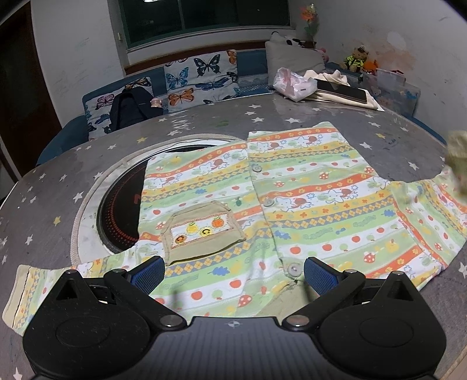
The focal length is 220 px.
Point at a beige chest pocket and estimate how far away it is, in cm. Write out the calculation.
Pixel: (206, 229)
Endpoints: (162, 240), (236, 221)
Size in pixels = √((236 − 162)² + (240 − 221)²) = 76 px
Actual size ≈ 8.4 cm
Depth = focal length × actual size ÷ size in pixels = 220 × 8.4 ÷ 76 = 24.3 cm
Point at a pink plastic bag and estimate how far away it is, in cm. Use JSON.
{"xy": [289, 83], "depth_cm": 48.3}
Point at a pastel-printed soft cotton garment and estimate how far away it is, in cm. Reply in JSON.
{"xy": [234, 251], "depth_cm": 20.3}
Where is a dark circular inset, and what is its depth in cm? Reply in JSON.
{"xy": [119, 207], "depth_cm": 28.4}
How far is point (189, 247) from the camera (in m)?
0.212
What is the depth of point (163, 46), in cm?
182.4
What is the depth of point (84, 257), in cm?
22.1
